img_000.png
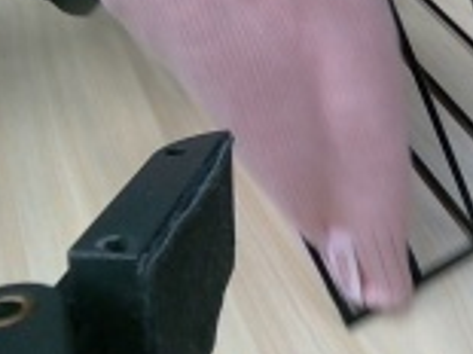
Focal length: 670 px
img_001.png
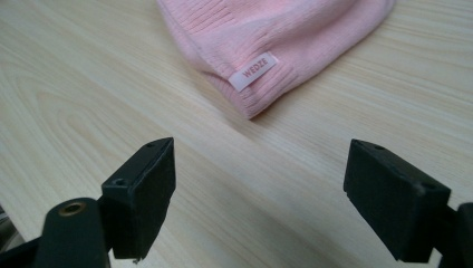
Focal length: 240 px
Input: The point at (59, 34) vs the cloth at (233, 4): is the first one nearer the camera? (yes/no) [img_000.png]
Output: no
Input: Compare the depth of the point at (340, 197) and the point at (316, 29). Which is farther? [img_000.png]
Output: the point at (340, 197)
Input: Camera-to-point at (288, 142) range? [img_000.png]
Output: approx. 21 cm
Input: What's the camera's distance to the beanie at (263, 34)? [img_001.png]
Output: approx. 15 cm
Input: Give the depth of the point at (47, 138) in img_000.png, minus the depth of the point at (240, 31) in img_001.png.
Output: 23 cm
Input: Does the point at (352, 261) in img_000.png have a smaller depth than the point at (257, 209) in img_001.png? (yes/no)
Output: no
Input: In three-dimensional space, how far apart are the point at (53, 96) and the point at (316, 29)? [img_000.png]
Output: approx. 26 cm
